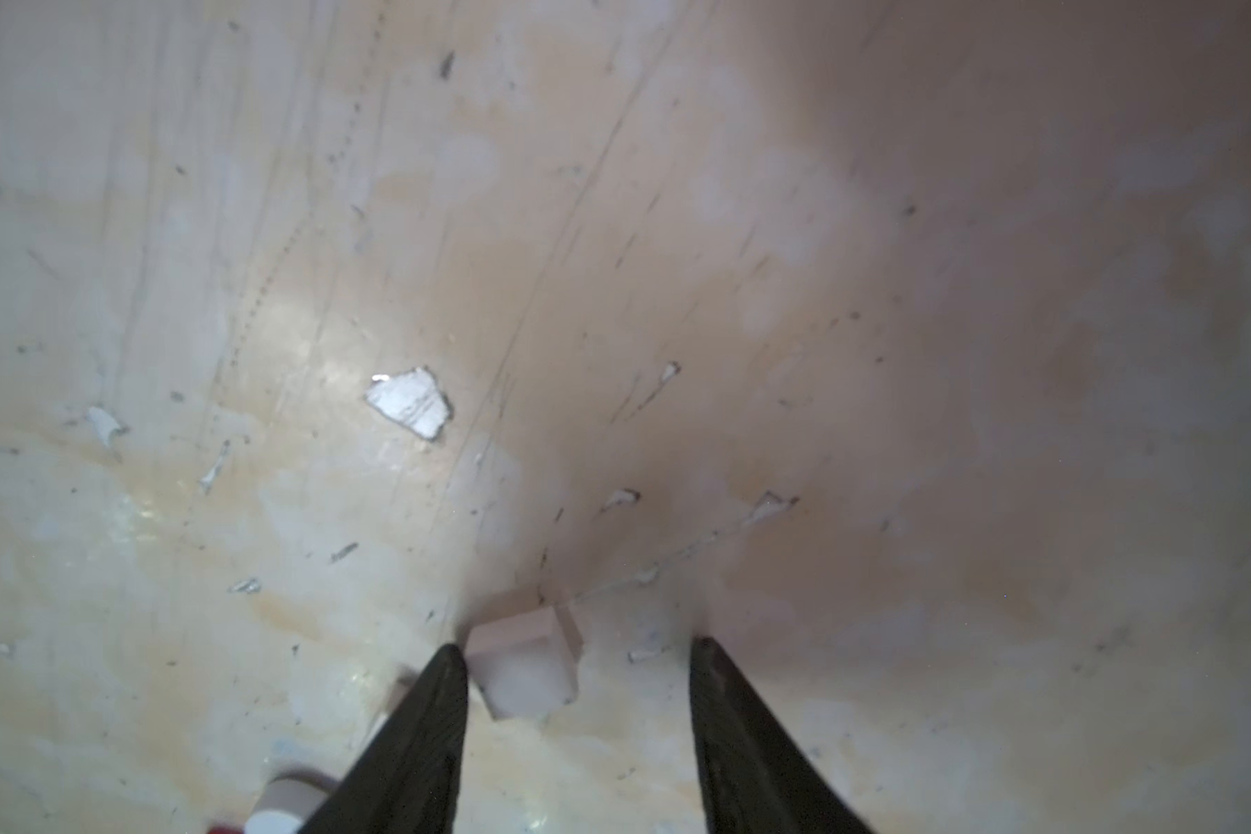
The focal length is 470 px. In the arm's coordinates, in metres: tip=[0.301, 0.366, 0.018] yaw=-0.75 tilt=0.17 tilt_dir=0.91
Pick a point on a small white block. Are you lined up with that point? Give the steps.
Small white block: at (527, 668)
Spot straight below the gripper: (580, 669)
Gap right in the image ≈ -0.010 m
Gap up in the image ≈ 0.006 m
Image right, in the arm's axes = (cos(yaw), sin(yaw)) = (cos(-0.75), sin(-0.75)) = (0.732, -0.682)
Image up, in the arm's axes = (-sin(yaw), cos(yaw)) = (0.682, 0.732)
Move = gap right · image right + gap up · image up = -0.010 · (0.732, -0.682) + 0.006 · (0.682, 0.732) = (-0.003, 0.011) m
Goal = tip + move = (0.301, 0.366) + (-0.003, 0.011) = (0.298, 0.377) m
Length of the move = √((-0.003)² + 0.011²) = 0.011 m
Lined up (within 0.02 m)? 0.011 < 0.02, so yes
